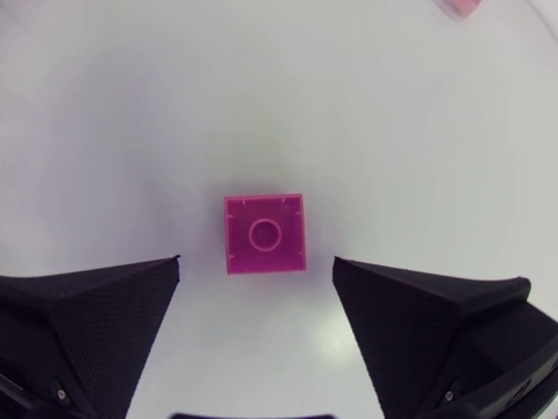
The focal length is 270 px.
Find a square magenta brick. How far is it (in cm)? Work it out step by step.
Position in the image: (263, 217)
Endpoints: (226, 235), (304, 232)
Span in pixels = sqrt((304 - 226)**2 + (235 - 232)**2) = 78 px
Physical span ~ 3.2 cm
Depth = focal length * physical span / span in pixels = 270 * 3.2 / 78 = 11.1 cm
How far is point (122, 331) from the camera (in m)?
0.06
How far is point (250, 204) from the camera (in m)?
0.11
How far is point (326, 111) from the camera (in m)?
0.14
